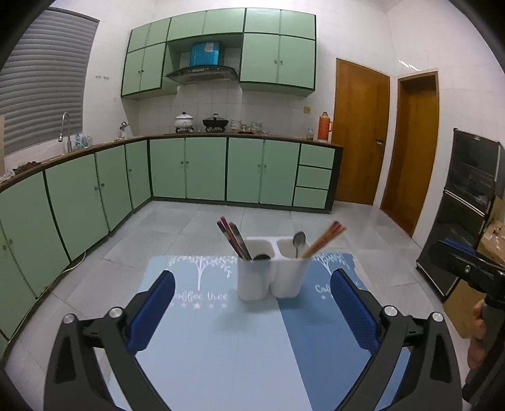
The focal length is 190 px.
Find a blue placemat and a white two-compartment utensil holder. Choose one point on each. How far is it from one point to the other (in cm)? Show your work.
Blue placemat: at (220, 351), depth ≈ 27.4 cm
White two-compartment utensil holder: at (283, 271), depth ≈ 36.4 cm
Difference in the image plane ≈ 17.3 cm
Depth difference = 36.4 − 27.4 = 9.0 cm
Distance = √(difference in the image plane² + depth difference²) = √(17.3² + 9.0²) = 19.5 cm
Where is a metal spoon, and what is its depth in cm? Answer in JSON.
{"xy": [299, 240], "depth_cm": 40.2}
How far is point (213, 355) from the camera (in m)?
0.265
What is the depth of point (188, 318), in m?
0.330
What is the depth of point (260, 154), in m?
1.871
